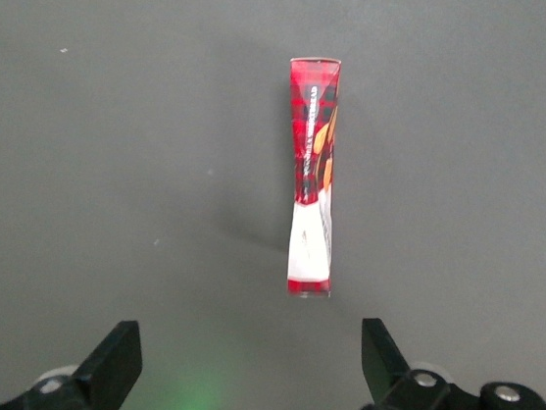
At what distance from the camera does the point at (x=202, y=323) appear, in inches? 19.4 inches
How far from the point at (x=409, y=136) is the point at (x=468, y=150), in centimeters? 6.5 centimeters
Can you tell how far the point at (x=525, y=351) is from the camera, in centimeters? 45.6 centimeters
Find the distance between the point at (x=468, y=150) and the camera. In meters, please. 0.407 meters
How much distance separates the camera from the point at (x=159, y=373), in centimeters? 51.9 centimeters
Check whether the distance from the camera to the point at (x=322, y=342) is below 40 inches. yes
